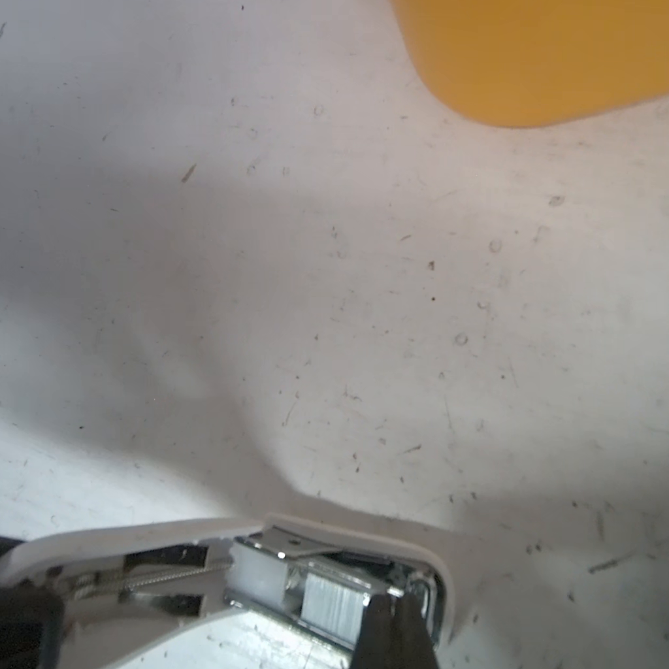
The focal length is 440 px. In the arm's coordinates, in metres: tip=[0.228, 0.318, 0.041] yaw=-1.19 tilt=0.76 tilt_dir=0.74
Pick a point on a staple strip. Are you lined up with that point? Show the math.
Staple strip: pixel (334, 603)
Going straight down, the gripper lands at: (412, 592)
Offset right in the picture ≈ -0.018 m
Offset up in the picture ≈ -0.001 m
Picture right, in the arm's axes = (cos(yaw), sin(yaw)) = (cos(-1.19), sin(-1.19)) = (0.372, -0.928)
Picture up, in the arm's axes = (-sin(yaw), cos(yaw)) = (0.928, 0.372)
Move = offset right × picture right + offset up × picture up = -0.018 × (0.372, -0.928) + (-0.001) × (0.928, 0.372) = (-0.008, 0.016) m
Target = tip + move = (0.228, 0.318) + (-0.008, 0.016) = (0.220, 0.334) m
Distance to move = √((-0.008)² + 0.016²) = 0.018 m
Lined up (within 0.02 m)? 0.018 < 0.02, so yes
